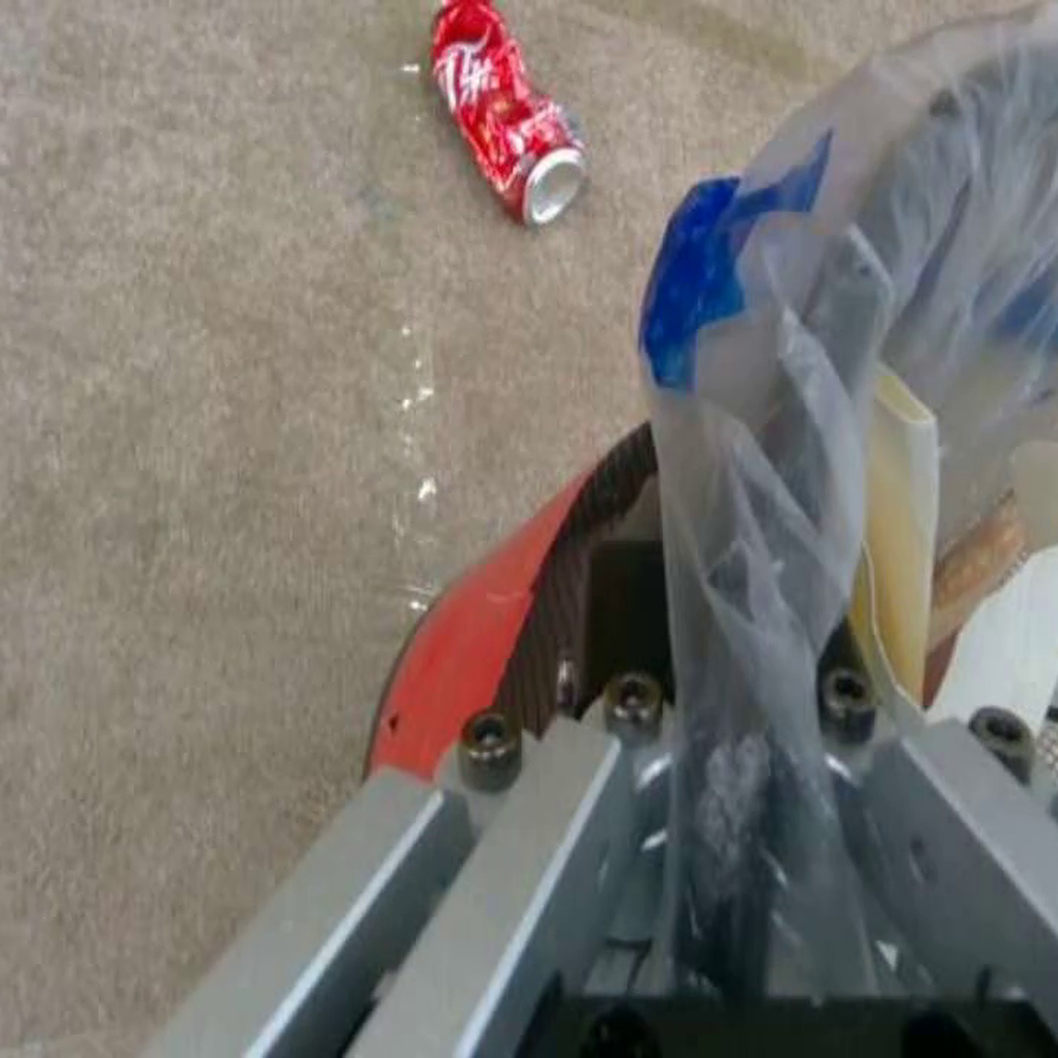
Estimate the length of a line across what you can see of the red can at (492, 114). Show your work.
Actual size ≈ 5.8 cm
Edge pixels: (464, 134), (534, 86)
Size in the image = sqrt((534 - 464)^2 + (134 - 86)^2) = 85 px
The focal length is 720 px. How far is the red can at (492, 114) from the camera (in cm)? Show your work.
Depth = focal length * actual size / size in the image = 720 * 5.8 / 85 = 49.1 cm
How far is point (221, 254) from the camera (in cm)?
44.7
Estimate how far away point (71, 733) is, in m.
0.353
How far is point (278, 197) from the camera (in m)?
0.472
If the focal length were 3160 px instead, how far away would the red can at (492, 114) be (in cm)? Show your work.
Depth = focal length * actual size / size in the image = 3160 * 5.8 / 85 = 215.6 cm
